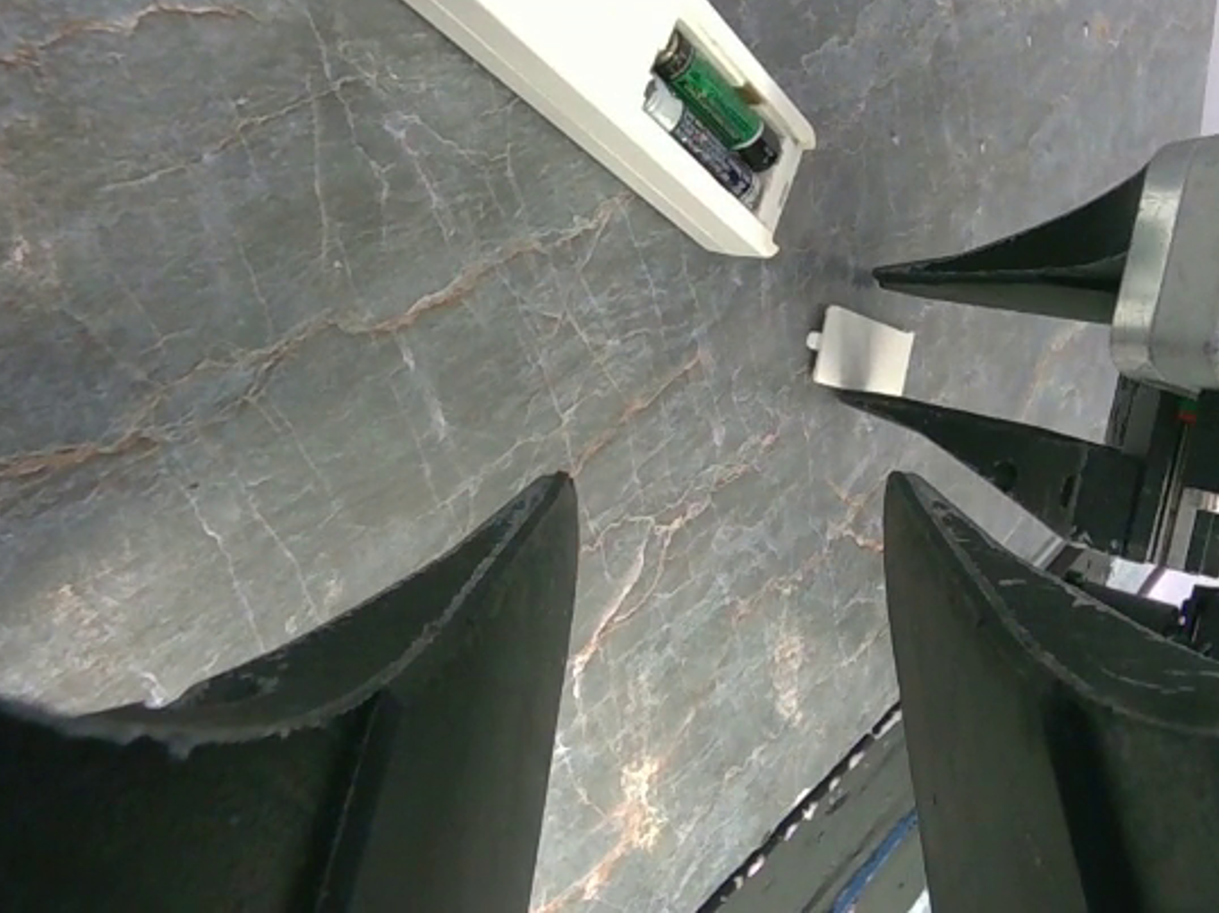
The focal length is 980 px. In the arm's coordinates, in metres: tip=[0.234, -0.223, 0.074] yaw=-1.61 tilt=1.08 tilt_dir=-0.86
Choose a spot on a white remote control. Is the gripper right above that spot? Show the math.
White remote control: pixel (515, 10)
Spot straight below the gripper: (446, 424)
Offset right in the image: about 0.001 m
Offset up in the image: about 0.074 m
Image right, in the arm's axes = (cos(yaw), sin(yaw)) = (cos(-1.61), sin(-1.61)) = (-0.039, -0.999)
Image up, in the arm's axes = (-sin(yaw), cos(yaw)) = (0.999, -0.039)
Move = offset right * image right + offset up * image up = 0.001 * (-0.039, -0.999) + 0.074 * (0.999, -0.039) = (0.074, -0.004) m
Goal = tip + move = (0.234, -0.223) + (0.074, -0.004) = (0.308, -0.227) m
Length of the move = sqrt(0.074^2 + (-0.004)^2) = 0.074 m
Lined up (within 0.02 m)? 0.074 >= 0.02, so no
